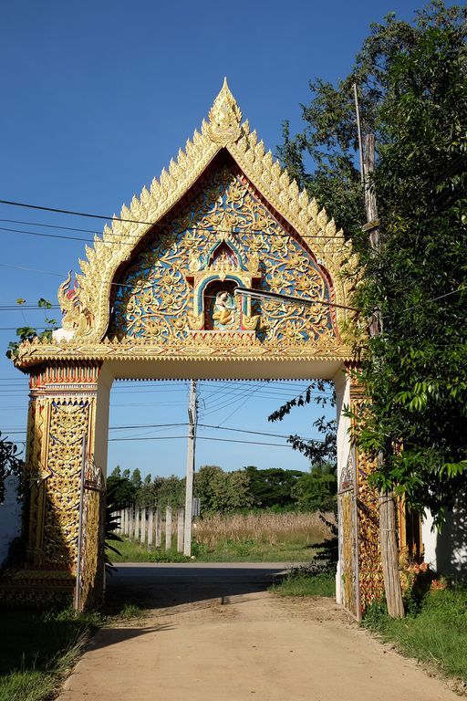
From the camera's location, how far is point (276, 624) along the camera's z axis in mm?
8500

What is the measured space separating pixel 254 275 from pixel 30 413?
330 cm

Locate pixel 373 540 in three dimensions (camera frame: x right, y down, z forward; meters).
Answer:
(1.72, 2.33, 9.02)

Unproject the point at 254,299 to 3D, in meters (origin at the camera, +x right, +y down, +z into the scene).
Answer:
(0.26, -0.65, 9.50)

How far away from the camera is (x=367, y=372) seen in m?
8.20

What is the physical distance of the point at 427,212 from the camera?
7969 mm

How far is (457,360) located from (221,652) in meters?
3.47

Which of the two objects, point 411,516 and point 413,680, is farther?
point 411,516

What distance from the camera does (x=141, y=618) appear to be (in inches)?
356

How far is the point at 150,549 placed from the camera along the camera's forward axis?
77.6 feet

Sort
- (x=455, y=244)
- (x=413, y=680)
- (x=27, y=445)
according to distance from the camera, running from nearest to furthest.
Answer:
(x=413, y=680), (x=455, y=244), (x=27, y=445)

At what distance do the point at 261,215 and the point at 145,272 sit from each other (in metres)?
1.71

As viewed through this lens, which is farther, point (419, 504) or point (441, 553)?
point (441, 553)

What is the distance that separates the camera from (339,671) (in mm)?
6191

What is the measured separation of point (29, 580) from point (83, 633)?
1.50 meters

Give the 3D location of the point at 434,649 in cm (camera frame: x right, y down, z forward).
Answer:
(178, 264, 652)

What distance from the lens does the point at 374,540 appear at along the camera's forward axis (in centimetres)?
903

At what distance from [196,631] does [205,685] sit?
2424 millimetres

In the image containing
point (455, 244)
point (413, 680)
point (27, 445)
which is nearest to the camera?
point (413, 680)

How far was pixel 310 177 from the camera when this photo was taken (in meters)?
14.5

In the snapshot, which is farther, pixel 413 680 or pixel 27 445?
pixel 27 445

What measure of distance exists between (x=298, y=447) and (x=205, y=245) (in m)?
6.03

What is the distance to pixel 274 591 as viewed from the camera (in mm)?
11797
